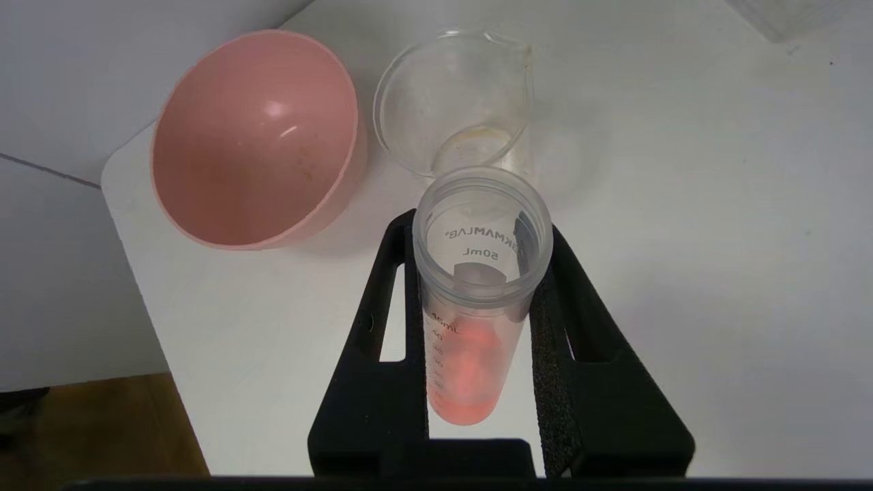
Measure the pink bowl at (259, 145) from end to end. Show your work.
Actual span ≈ 14.3 cm
Endpoints: (151, 168), (358, 116)
Span in pixels = sqrt((358 - 151)^2 + (168 - 116)^2) = 213 px
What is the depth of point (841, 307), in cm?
25.2
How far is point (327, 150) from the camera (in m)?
0.340
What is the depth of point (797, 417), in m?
0.247
